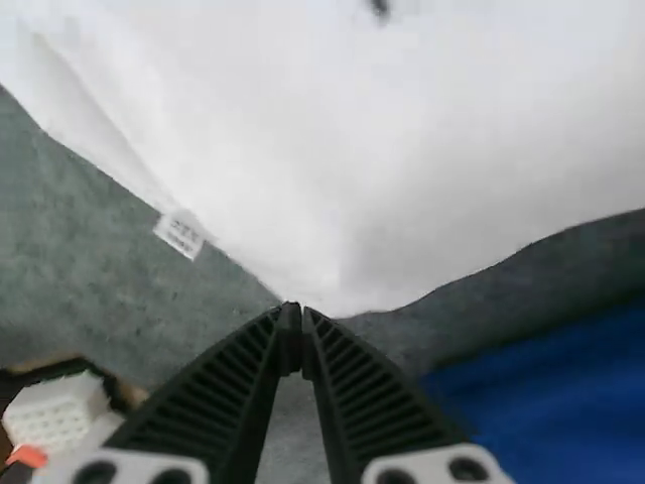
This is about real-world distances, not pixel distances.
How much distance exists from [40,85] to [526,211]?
156 millimetres

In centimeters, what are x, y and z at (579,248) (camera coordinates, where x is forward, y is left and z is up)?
(14.8, -8.0, -0.2)

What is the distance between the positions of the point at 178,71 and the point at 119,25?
19 millimetres

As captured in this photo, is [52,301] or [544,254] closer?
[544,254]

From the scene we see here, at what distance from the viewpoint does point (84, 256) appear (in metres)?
0.184

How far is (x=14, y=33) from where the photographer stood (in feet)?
0.435

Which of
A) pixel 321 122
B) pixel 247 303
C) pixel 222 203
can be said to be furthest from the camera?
pixel 247 303

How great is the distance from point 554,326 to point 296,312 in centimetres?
9.8

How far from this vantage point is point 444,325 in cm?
17.6

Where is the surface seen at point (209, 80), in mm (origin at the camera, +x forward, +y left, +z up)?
(135, 36, 48)

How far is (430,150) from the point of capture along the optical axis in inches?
5.37

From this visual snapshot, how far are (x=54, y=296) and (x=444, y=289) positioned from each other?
0.545ft

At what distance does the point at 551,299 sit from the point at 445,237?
1.83 inches

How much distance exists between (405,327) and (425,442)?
0.099 m

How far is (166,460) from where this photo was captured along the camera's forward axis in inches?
2.84

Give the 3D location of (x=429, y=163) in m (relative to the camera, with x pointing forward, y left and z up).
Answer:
(0.139, -0.030, 0.024)

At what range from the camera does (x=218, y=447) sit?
81 millimetres

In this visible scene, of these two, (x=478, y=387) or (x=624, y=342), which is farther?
(x=478, y=387)

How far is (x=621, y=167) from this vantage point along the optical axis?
0.429ft

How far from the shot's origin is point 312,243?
16.2 cm

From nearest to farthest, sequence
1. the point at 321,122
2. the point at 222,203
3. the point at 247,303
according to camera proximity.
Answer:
the point at 321,122, the point at 222,203, the point at 247,303

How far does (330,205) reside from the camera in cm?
15.3
